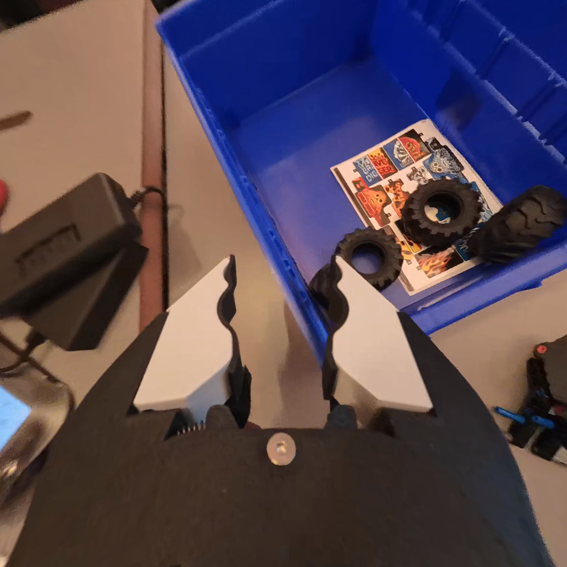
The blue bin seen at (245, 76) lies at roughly 23.2 cm from the camera.
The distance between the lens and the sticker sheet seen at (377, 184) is 22.9 cm.
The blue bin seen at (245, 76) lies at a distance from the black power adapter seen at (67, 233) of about 21.3 cm.
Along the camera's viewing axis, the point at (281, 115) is 26.2 cm out.
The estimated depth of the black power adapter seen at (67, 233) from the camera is 18.1 cm.
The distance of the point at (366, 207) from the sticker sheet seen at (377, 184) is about 2.6 cm.
